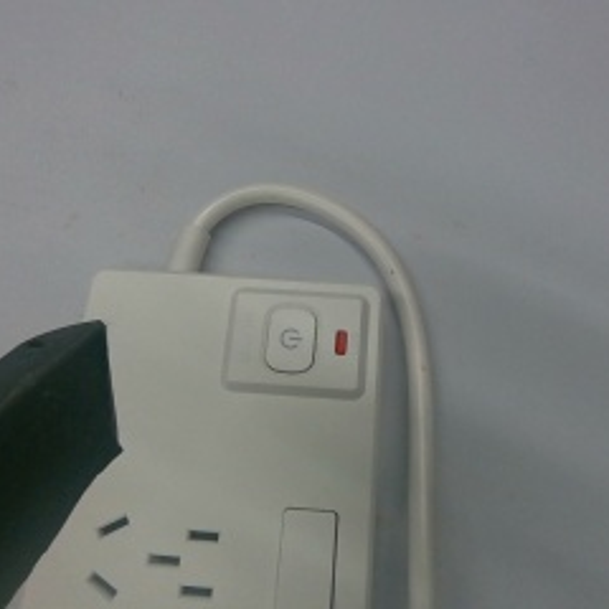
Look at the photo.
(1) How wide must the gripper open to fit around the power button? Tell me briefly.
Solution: About 1.3cm.
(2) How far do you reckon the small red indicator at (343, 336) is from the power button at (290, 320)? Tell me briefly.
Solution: roughly 1.5cm
